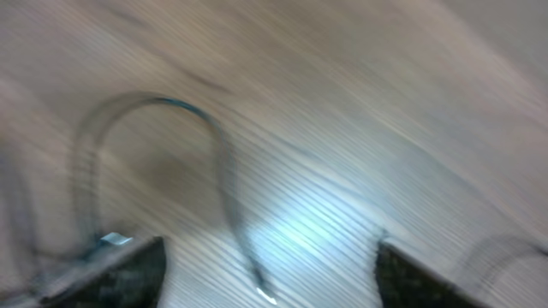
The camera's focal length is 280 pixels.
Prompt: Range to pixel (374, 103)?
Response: 31.4 centimetres from the camera.

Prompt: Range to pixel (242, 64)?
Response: 29.1 centimetres from the camera.

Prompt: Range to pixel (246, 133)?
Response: 28.5 centimetres from the camera.

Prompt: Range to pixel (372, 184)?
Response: 30.4 centimetres from the camera.

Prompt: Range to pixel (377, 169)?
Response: 30.7 centimetres from the camera.

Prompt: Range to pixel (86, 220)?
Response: 25.3 centimetres from the camera.

